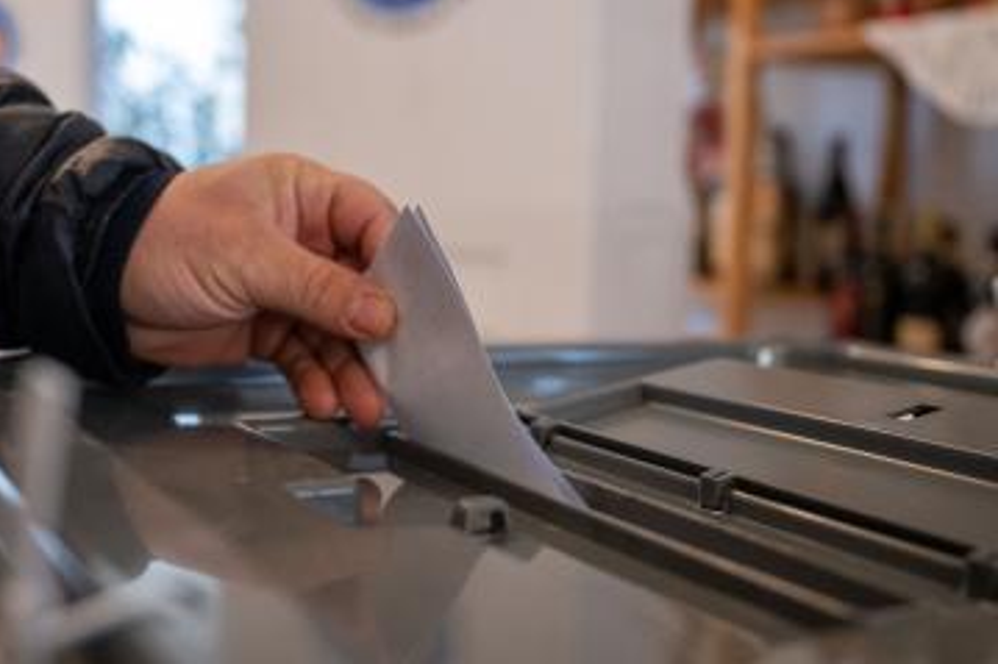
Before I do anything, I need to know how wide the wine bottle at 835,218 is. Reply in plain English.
The wine bottle at 835,218 is approximately 0.08m in width.

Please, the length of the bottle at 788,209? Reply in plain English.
In real life, the bottle at 788,209 is about 0.30m long.

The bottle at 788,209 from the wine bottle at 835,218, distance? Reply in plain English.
The segment joining the bottle at 788,209 and the wine bottle at 835,218 has a length of 0.11m.

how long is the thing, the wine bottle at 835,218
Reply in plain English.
The longest measurement of the wine bottle at 835,218 is around 0.28m.

